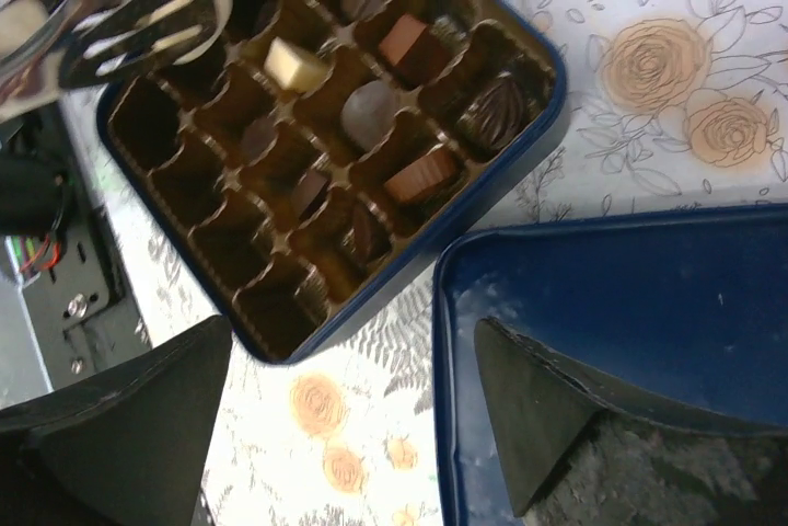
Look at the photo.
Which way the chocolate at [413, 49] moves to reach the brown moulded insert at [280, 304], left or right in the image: left.
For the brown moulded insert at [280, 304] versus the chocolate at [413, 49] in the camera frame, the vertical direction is down.
